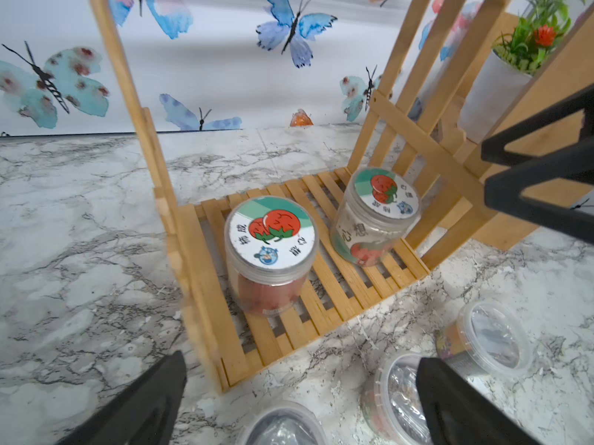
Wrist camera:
lens-to-pixel (20,151) distance: 14.0 in
measured depth of pixel (176,283): 11.2 in
camera range to pixel (245,108): 18.8 in
distance from camera to pixel (554,253): 17.2 in
lens-to-pixel (79,61) distance: 13.9 in
pixel (242,310) depth (from camera): 10.2 in
distance from camera to pixel (408,19): 10.8 in
